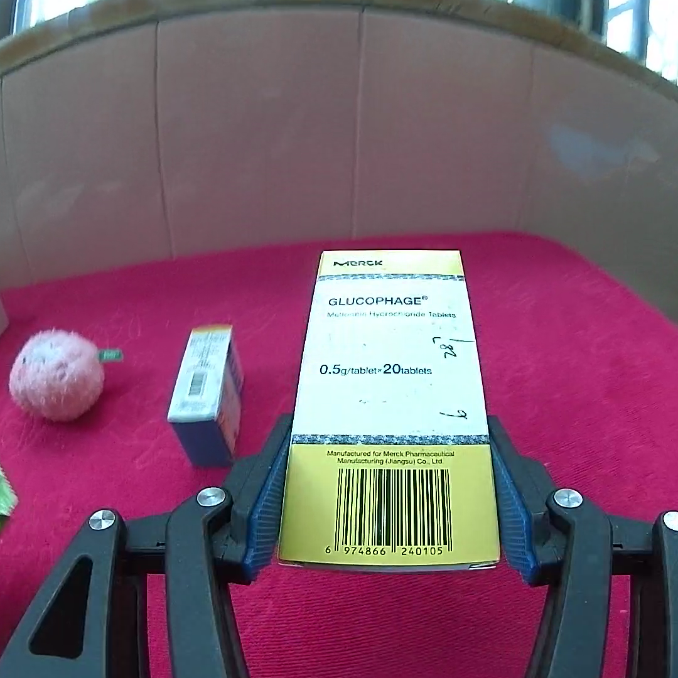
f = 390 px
**If the camera wanted to lean toward the pink plush at (58, 376), which way would it lean, right or left?**
left

**Using clock directions with 12 straight ahead, is the pink plush at (58, 376) nearer 9 o'clock or 3 o'clock for someone behind the camera facing the same way?**
9 o'clock

